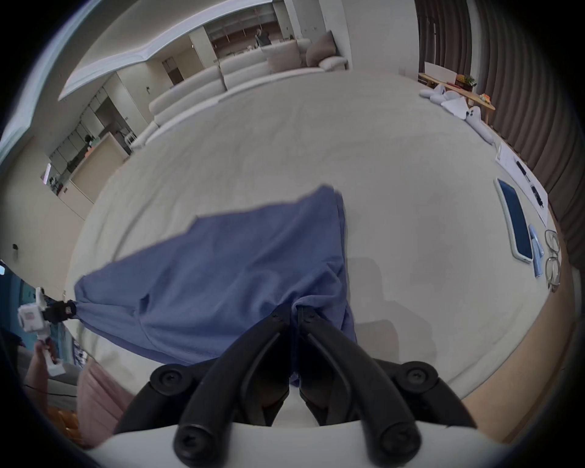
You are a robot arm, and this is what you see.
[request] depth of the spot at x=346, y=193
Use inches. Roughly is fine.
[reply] Approximately 8 inches.
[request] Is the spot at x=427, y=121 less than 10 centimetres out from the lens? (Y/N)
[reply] N
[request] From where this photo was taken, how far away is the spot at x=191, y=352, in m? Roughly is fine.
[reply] About 0.13 metres.
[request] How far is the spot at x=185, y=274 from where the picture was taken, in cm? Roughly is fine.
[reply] Approximately 18 centimetres.
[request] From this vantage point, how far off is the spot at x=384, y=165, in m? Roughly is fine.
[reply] Estimated at 0.21 metres.
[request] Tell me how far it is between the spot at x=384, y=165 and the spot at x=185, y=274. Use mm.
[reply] Just about 299 millimetres.
